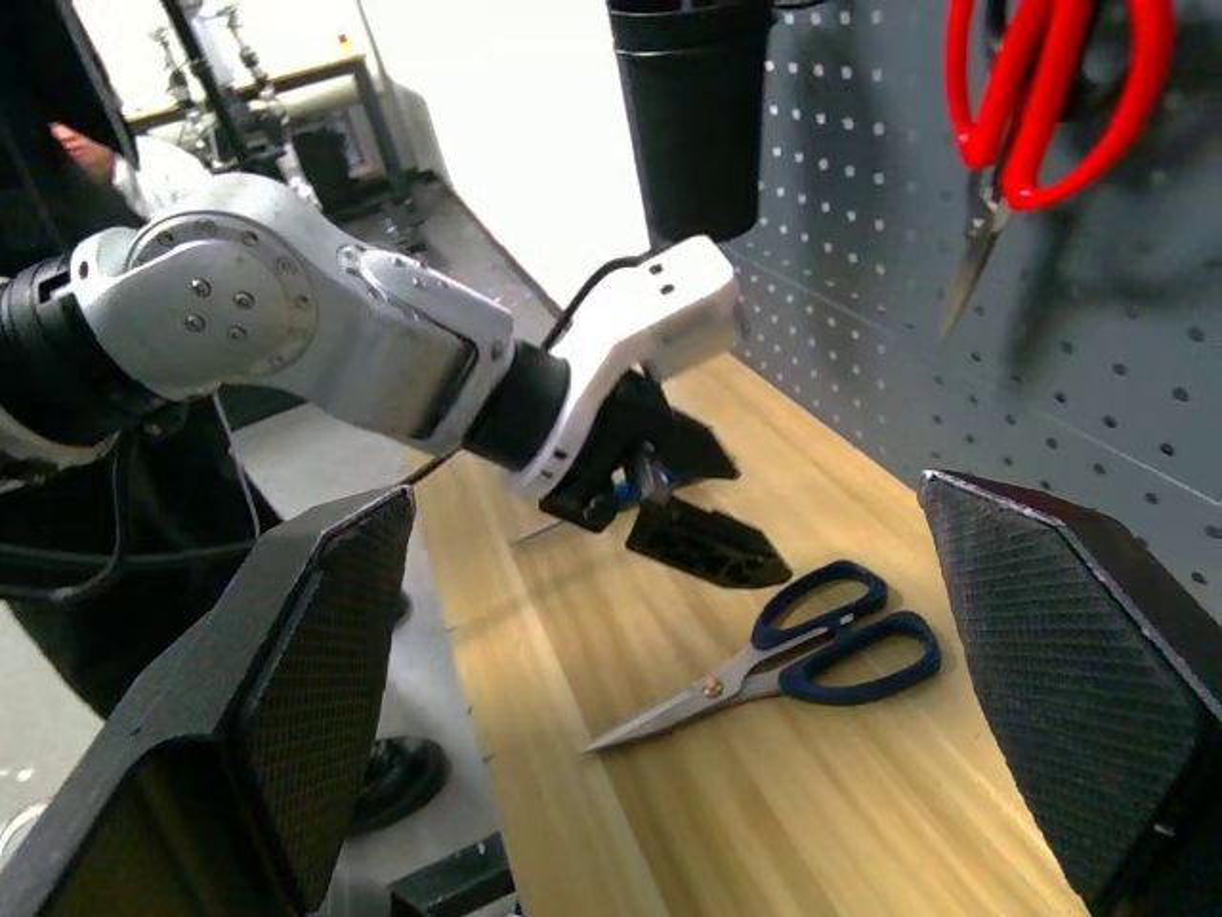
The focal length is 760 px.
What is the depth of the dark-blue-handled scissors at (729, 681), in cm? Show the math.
Real size ≈ 15.4 cm
Edges: (613, 728), (906, 611)
Size in the image = √((906 - 613)² + (728 - 611)²) = 315 px
Distance from the camera = focal length · real size / size in the image = 760 · 15.4 / 315 = 37.2 cm
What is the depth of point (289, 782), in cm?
6.5
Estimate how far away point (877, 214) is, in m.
0.38
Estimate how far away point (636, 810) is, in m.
0.32
